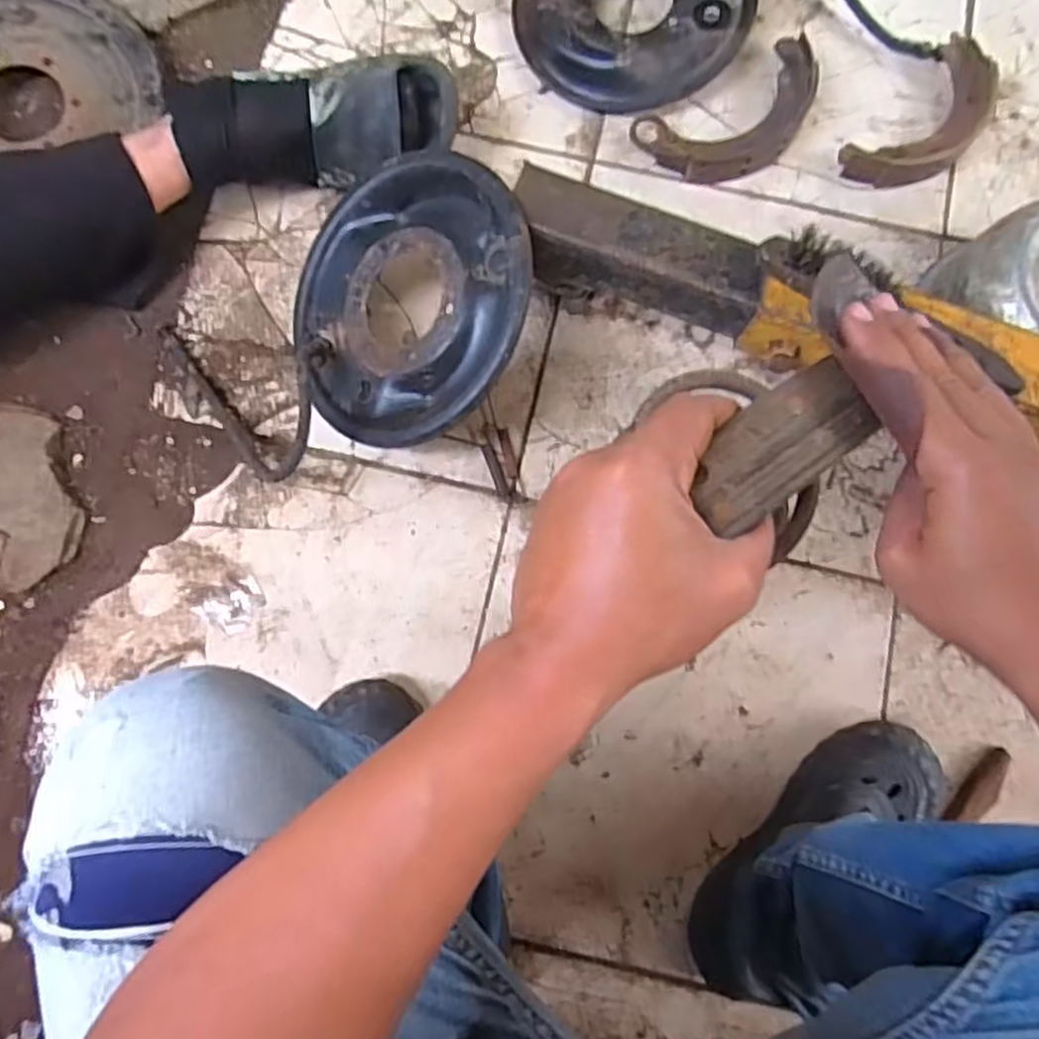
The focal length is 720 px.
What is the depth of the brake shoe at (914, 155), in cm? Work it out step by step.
Opposite edges: (978, 44), (844, 179)
True size across the view ~ 21.3 cm
Apparent size = sqrt((978 - 844)**2 + (179 - 44)**2) = 190 px
Distance from the camera = focal length * true size / apparent size = 720 * 21.3 / 190 = 80.7 cm
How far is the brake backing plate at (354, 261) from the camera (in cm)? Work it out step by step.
Opposite edges: (411, 154), (411, 447)
True size across the view ~ 28.0 cm
Apparent size = 447 - 154 = 293 px
Distance from the camera = focal length * true size / apparent size = 720 * 28.0 / 293 = 68.8 cm
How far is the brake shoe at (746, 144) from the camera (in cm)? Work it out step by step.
Opposite edges: (634, 144), (811, 46)
True size across the view ~ 22.6 cm
Apparent size = sqrt((811 - 634)**2 + (144 - 46)**2) = 202 px
Distance from the camera = focal length * true size / apparent size = 720 * 22.6 / 202 = 80.6 cm
